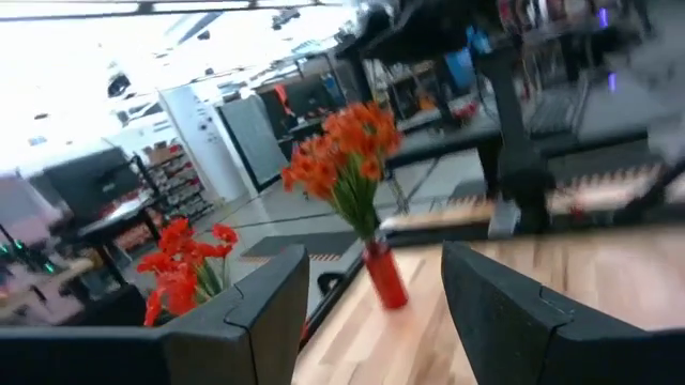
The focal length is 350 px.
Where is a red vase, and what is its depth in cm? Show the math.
Location: (379, 258)
Endpoints: (372, 241), (397, 308)
Apparent span = √((397 − 372)² + (308 − 241)²) = 72 px
Real span ≈ 13.2 cm
Depth = focal length × real span ÷ apparent span = 350 × 13.2 ÷ 72 = 64.2 cm
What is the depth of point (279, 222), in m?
4.449
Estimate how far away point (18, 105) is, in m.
3.935
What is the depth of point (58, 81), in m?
4.198
